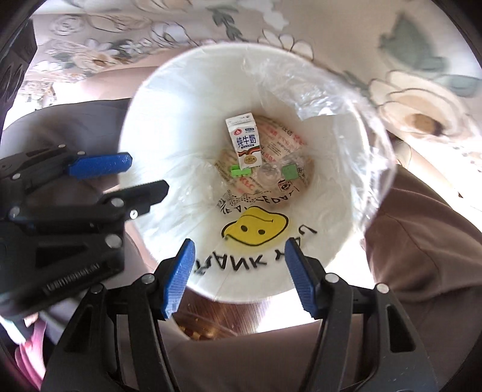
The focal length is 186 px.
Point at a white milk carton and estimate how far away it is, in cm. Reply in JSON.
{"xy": [246, 144], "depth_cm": 33.3}
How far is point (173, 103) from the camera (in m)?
0.195
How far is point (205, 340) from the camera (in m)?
0.205
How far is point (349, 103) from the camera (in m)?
0.096
